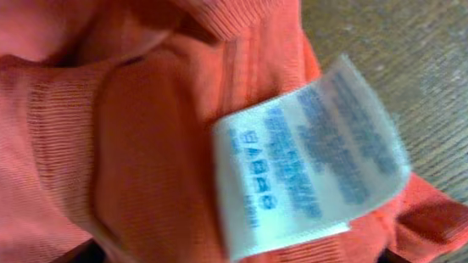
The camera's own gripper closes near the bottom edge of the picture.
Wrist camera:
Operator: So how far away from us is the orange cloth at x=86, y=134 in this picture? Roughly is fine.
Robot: Looks like 74mm.
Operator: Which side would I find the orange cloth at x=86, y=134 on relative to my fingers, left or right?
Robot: Easy: left.
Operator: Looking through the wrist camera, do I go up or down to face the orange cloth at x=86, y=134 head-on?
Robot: Up in the wrist-cam view.
